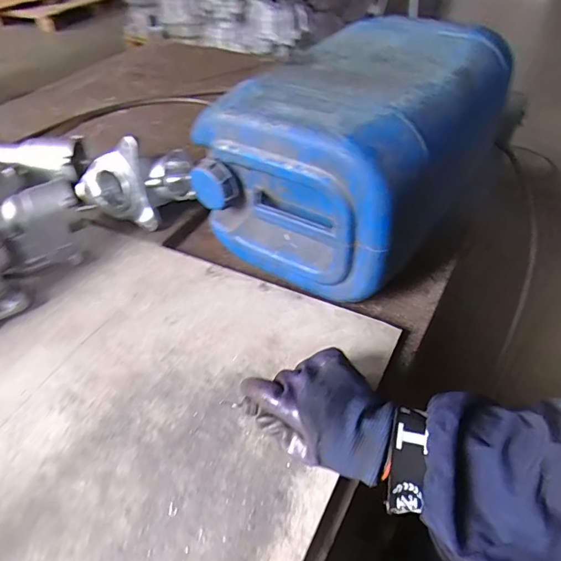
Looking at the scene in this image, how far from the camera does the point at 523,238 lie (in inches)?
46.55

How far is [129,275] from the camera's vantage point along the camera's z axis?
2.056 feet

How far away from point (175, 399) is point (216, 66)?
1.134 meters

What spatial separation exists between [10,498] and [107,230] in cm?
40.1

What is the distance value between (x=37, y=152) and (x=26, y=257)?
0.612 ft

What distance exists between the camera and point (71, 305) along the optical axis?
58.7cm

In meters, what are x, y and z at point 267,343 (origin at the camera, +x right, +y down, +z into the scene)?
(-0.016, 0.076, 0.530)

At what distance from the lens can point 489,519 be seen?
36.5 centimetres

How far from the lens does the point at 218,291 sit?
0.592 metres

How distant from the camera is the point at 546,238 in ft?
4.195

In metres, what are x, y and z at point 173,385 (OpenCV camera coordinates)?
(-0.119, 0.117, 0.489)

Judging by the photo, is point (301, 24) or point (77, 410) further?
point (301, 24)

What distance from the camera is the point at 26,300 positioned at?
22.81 inches

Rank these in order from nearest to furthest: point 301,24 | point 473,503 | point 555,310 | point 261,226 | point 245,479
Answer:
point 473,503 → point 245,479 → point 261,226 → point 555,310 → point 301,24

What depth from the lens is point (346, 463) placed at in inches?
14.97

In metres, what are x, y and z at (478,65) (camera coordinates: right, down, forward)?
(0.270, -0.293, 0.600)

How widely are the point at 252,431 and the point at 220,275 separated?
24.0 centimetres

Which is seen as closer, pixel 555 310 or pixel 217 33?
pixel 555 310

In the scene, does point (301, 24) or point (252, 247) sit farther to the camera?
point (301, 24)

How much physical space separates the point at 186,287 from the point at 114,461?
24.5 cm

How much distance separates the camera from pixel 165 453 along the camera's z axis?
432mm

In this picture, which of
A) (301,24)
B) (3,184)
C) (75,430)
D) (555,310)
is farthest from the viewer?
(301,24)

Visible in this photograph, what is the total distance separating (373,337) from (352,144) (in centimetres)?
22.8
